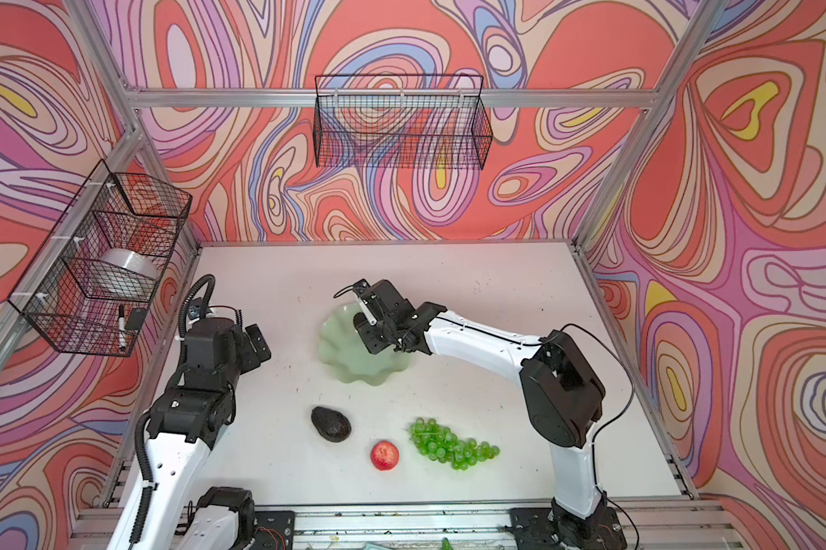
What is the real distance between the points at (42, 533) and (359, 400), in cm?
59.7
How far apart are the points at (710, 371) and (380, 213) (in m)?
0.849
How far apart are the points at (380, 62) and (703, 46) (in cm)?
66.1
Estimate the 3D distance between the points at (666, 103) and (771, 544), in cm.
88.2
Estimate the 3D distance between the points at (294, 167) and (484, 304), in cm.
63.5
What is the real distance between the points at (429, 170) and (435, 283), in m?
0.310
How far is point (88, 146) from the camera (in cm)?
81.4
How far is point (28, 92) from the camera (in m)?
0.668
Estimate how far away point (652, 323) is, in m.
0.974
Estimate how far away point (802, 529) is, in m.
0.637
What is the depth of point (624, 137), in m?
1.023
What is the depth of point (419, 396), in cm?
92.5
